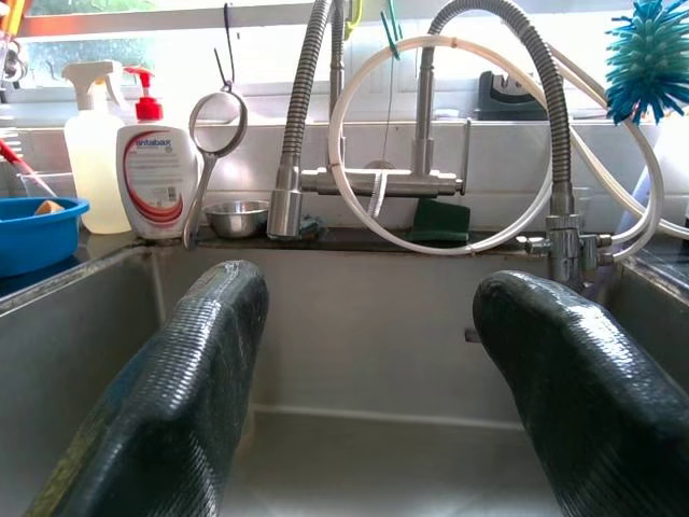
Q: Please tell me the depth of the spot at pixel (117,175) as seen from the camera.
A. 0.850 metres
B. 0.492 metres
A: B. 0.492 metres
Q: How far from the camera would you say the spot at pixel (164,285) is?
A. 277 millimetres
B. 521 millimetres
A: B. 521 millimetres
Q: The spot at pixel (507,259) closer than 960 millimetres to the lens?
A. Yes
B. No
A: A. Yes
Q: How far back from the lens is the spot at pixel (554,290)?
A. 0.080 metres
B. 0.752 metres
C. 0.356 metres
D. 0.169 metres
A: A. 0.080 metres
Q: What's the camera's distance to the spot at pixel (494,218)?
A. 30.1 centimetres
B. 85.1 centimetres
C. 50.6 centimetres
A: C. 50.6 centimetres
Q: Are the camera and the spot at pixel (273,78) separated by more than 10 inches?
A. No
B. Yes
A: B. Yes
